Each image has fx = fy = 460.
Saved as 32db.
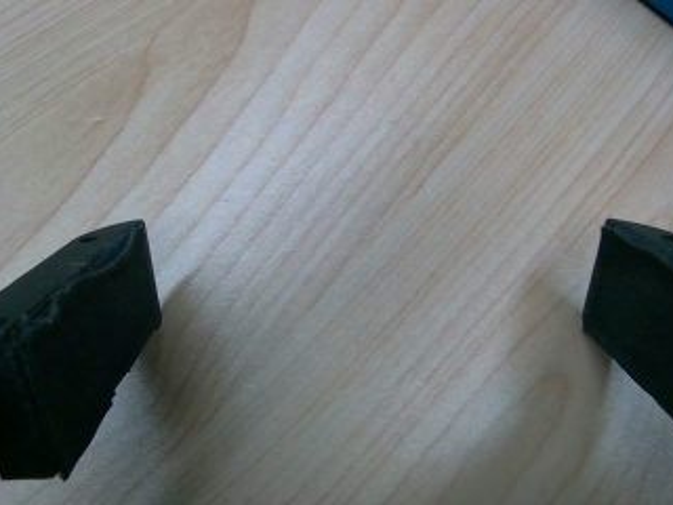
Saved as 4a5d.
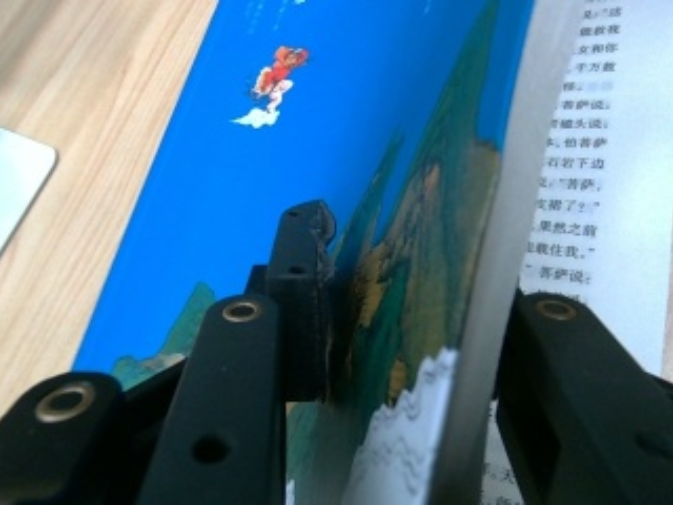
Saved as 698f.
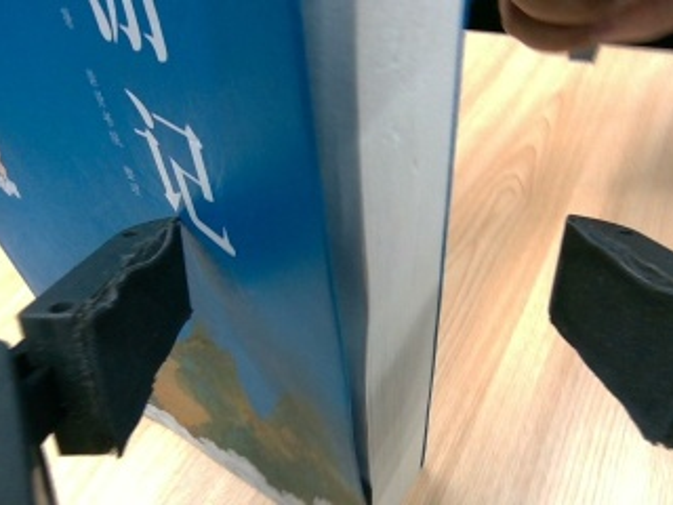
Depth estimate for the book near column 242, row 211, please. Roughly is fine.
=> ~3 inches.
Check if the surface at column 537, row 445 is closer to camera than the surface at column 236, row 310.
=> No.
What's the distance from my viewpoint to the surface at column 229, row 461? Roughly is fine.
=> ~7 inches.
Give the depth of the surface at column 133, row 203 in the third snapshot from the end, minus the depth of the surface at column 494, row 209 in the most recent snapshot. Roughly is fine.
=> -7 inches.
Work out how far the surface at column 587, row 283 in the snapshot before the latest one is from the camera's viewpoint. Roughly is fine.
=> ~5 inches.
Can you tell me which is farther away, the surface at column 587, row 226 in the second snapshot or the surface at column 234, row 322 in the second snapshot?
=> The surface at column 587, row 226 in the second snapshot.
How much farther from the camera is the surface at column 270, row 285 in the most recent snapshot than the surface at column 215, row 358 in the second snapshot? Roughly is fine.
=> 1 inch.
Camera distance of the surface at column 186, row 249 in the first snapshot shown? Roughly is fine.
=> ~4 inches.
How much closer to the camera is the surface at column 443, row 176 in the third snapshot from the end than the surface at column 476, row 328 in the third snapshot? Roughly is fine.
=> 4 inches.
